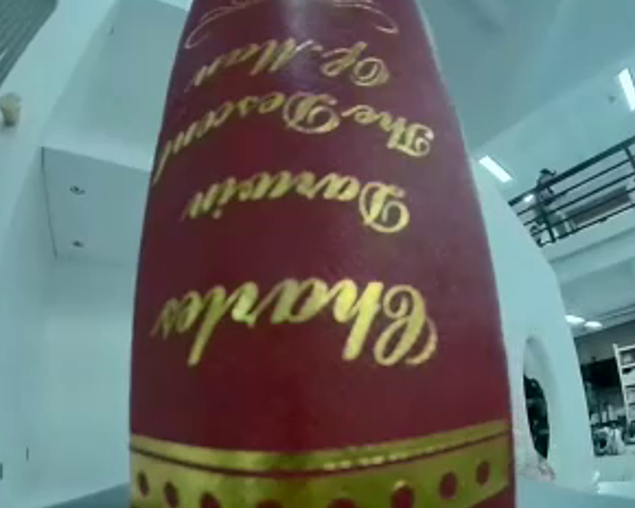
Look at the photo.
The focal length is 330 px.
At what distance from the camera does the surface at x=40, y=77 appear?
Maybe 248 millimeters.
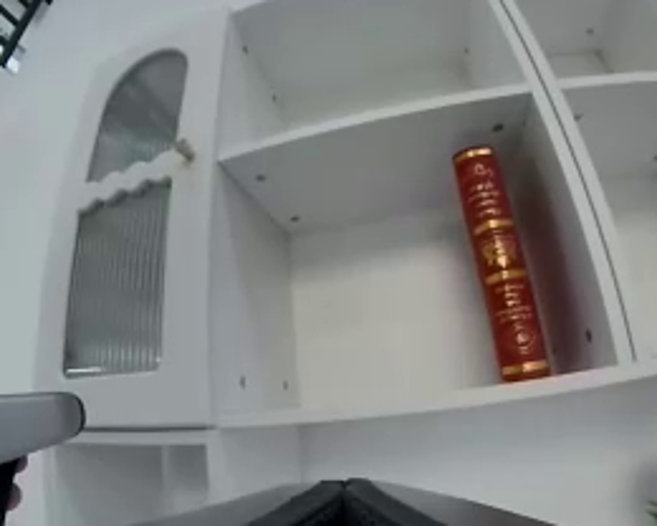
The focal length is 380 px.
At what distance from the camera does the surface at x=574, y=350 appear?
Maybe 370 millimeters.
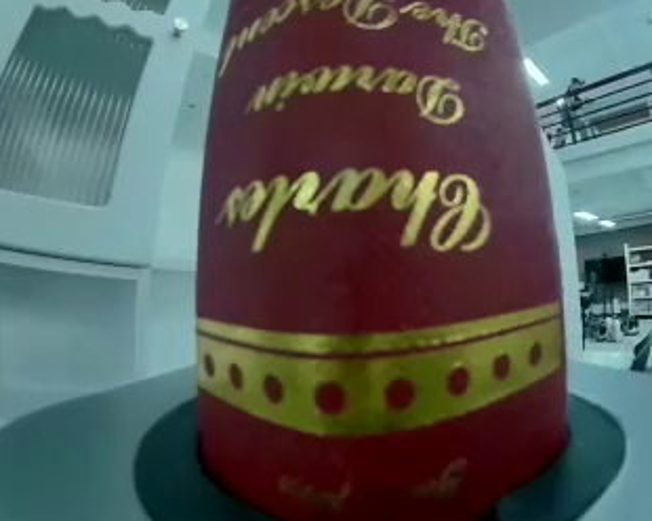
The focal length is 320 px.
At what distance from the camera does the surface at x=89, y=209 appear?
Maybe 334 millimeters.
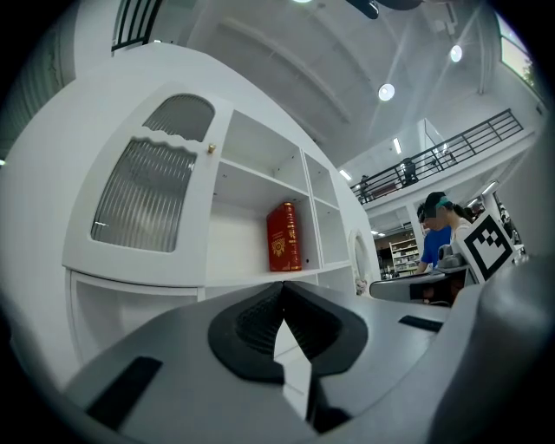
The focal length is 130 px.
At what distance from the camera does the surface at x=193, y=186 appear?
Maybe 257 millimeters.
